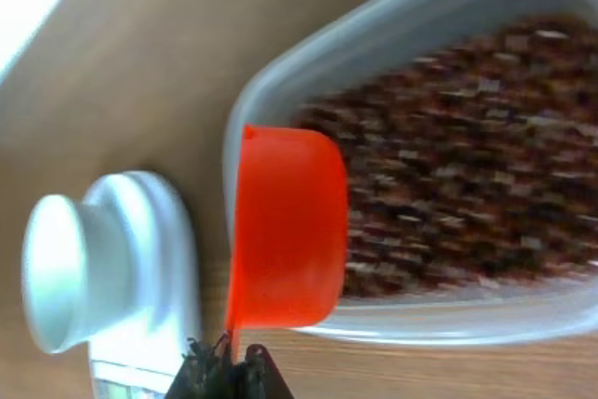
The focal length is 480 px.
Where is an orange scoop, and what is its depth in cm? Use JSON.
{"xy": [290, 252], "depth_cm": 9.7}
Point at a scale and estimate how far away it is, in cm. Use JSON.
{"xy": [109, 261], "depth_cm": 34.4}
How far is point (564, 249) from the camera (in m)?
0.149
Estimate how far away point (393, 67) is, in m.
0.194
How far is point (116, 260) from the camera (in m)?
0.349
